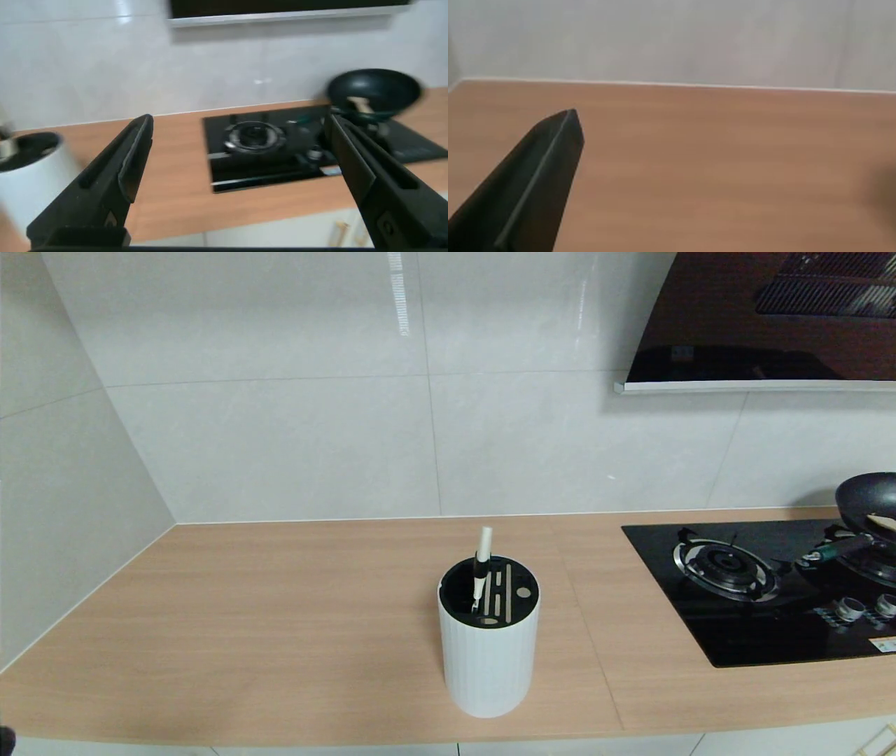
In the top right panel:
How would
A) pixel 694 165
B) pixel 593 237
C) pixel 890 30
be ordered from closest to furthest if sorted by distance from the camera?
pixel 593 237, pixel 694 165, pixel 890 30

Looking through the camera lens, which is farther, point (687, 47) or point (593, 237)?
point (687, 47)

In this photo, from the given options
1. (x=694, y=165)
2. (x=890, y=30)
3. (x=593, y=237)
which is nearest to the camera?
(x=593, y=237)

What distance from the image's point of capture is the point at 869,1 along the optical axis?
793 mm

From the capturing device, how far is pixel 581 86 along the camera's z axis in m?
0.930

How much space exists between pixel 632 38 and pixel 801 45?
328 mm

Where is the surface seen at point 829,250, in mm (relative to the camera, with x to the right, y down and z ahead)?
(192, 152, 527)

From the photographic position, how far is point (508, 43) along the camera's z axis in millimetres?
929

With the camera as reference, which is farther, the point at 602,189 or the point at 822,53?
the point at 822,53

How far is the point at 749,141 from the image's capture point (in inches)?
29.20

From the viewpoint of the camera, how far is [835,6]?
807mm

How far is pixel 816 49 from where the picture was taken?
857mm

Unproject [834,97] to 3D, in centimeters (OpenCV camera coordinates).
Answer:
(32.6, -5.8, 87.5)

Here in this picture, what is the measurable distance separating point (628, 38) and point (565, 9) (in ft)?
0.420

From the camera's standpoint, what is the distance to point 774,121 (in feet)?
2.618

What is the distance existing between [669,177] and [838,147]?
11.24 inches

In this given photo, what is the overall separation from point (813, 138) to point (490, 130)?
1.800ft

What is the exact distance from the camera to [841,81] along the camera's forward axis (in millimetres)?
888

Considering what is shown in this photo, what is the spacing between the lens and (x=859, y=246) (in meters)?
0.531

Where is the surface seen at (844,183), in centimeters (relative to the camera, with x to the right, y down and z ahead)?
(25.3, 8.4, 63.6)

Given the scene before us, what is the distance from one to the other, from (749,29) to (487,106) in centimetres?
50.9

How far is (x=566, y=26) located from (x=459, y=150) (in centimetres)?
30.5
